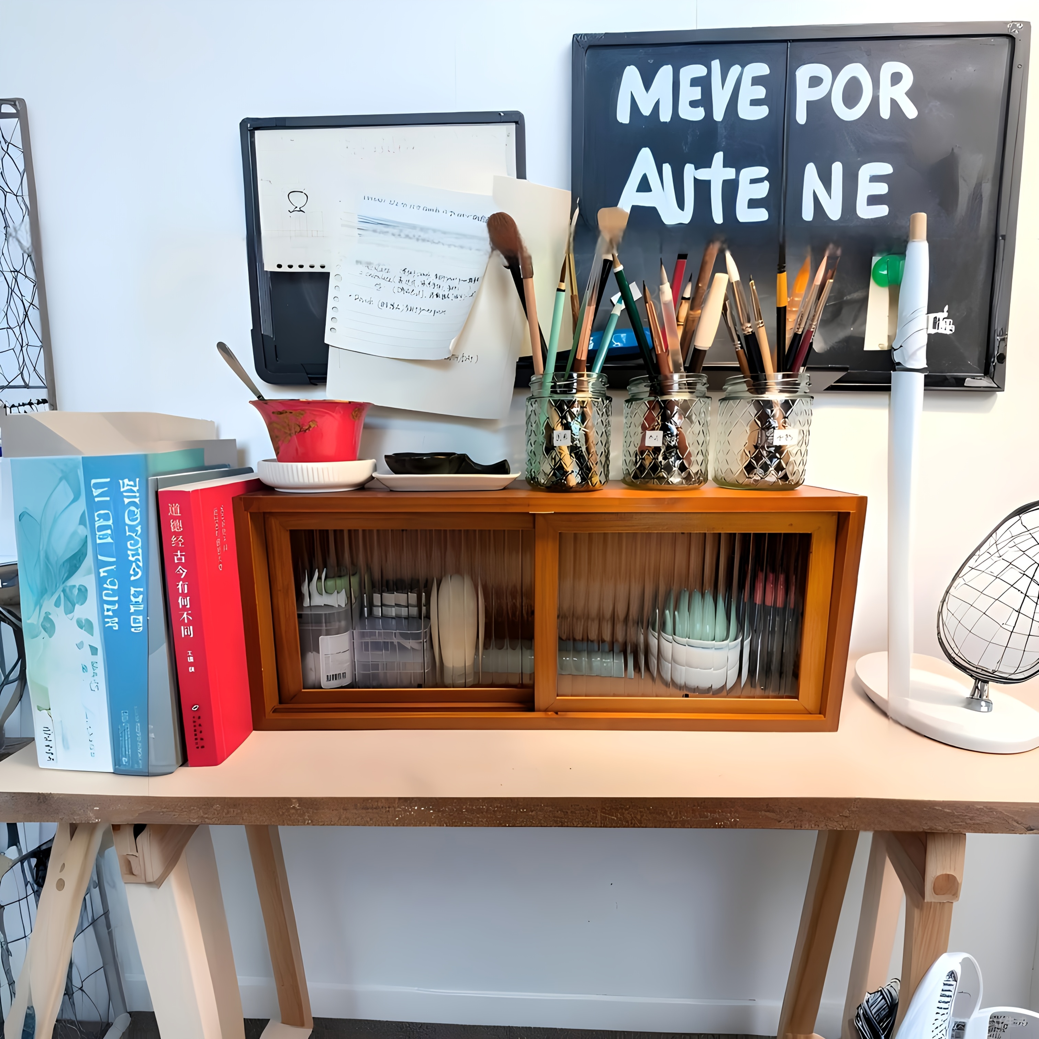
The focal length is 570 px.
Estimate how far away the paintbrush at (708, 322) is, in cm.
61.7
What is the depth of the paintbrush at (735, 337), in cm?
64.6
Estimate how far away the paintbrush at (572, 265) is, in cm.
68.0
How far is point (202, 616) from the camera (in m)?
0.57
